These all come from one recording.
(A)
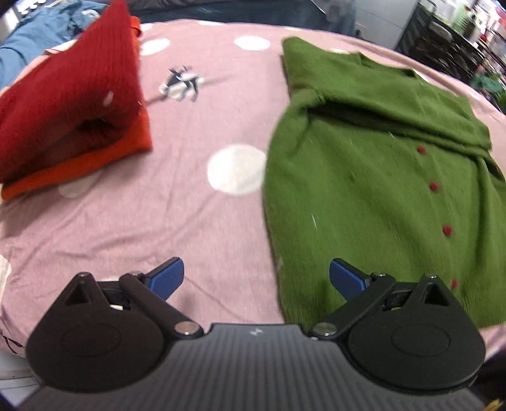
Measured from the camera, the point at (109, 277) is 0.192 metres away.
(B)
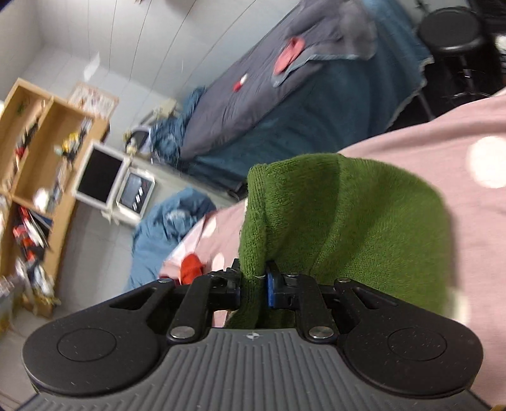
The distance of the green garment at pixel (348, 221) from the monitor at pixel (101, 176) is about 1.391 metres.
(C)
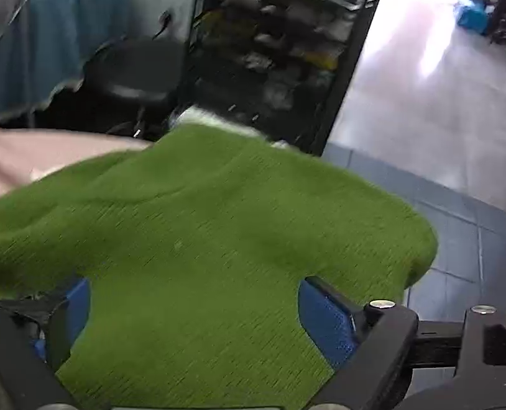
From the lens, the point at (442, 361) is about 0.088 metres away.
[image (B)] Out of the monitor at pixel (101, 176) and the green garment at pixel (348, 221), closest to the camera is the green garment.
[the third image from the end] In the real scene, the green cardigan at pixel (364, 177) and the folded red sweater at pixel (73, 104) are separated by 0.310 metres, point to point.
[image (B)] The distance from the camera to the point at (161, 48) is 1.432 metres.
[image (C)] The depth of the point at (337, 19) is 0.786 metres.
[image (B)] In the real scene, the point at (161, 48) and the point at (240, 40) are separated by 0.703 metres, point to point.
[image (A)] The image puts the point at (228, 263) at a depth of 0.212 metres.
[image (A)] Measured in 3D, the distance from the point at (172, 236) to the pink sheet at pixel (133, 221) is 0.046 metres.
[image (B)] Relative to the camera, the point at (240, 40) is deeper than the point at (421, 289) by 1.094 metres.
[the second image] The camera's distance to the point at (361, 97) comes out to 0.598 metres.
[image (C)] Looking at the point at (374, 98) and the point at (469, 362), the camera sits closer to the point at (469, 362).
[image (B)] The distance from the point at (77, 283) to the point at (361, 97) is 1.930 metres.
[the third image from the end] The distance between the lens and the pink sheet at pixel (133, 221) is 0.219 metres.
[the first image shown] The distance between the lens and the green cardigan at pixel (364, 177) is 0.250 metres.
